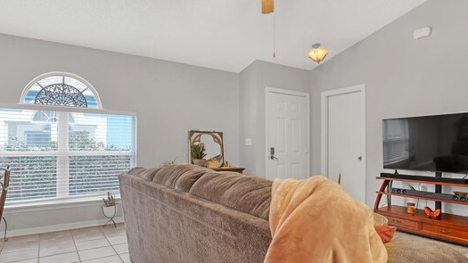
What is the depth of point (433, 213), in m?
3.57
